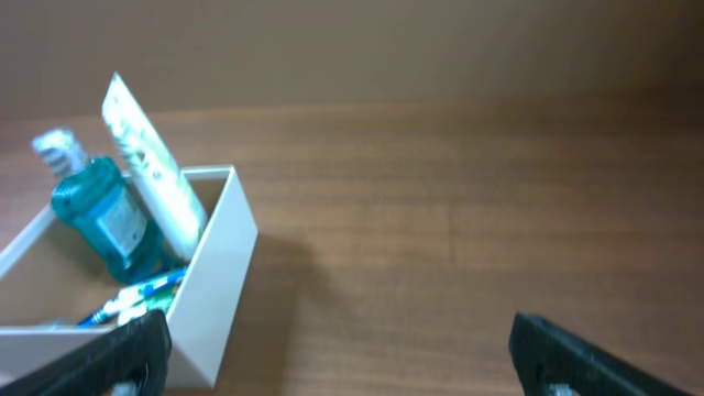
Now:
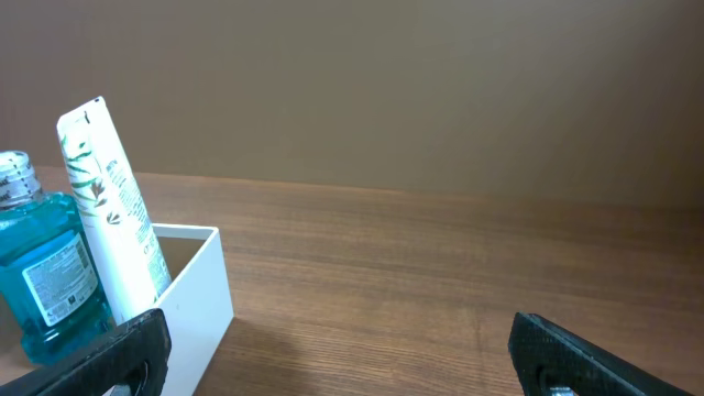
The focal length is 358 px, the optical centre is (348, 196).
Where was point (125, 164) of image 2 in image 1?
[152, 129]
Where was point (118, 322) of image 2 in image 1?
[175, 248]
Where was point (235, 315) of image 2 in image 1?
[260, 231]
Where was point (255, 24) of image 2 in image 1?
out of view
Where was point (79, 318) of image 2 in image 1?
[143, 249]
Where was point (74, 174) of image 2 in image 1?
[123, 149]
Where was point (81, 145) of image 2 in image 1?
[121, 124]
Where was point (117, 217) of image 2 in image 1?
[159, 174]
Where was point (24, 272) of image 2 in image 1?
[98, 220]
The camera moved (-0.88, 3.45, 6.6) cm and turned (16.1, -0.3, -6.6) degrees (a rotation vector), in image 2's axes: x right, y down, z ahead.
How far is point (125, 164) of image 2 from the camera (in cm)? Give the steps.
Match in image 1: (152, 129)
Lens distortion: small
Without the rotation = (152, 129) rotated by (-16.1, 0.3, 6.6) degrees = (162, 209)
Shift in y = 209 - 164 = 45 px
Pixels from centre = 209 - 196 = 13 px
Depth = (focal length · move down - pixels from centre · move ahead) / shift = (358 · 3.45 - 13 · 6.6) / 45 = (1235.1 - 85.8) / 45 = 1149.3 / 45 = 25.5 cm
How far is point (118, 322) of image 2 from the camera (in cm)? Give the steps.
Match in image 1: (175, 248)
Lens distortion: small
Without the rotation = (175, 248) rotated by (-16.1, 0.3, 6.6) degrees = (153, 335)
Shift in x = 153 - 118 = 35 px
Pixels from centre = 153 - 348 = -195 px
Depth = (focal length · move right - pixels from centre · move ahead) / shift = (358 · (-0.88) - (-195) · 6.6) / 35 = (-315.04 - (-1287)) / 35 = 971.96 / 35 = 27.8 cm
